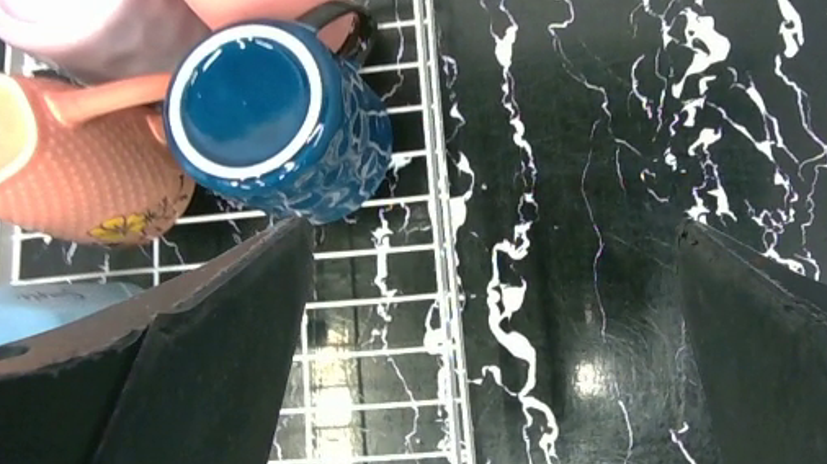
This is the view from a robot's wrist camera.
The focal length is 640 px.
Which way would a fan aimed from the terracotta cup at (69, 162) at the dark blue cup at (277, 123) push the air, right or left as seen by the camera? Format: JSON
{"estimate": "right"}

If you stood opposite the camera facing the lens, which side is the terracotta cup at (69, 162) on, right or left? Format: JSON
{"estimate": "right"}

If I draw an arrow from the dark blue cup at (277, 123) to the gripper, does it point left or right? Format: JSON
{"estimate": "right"}

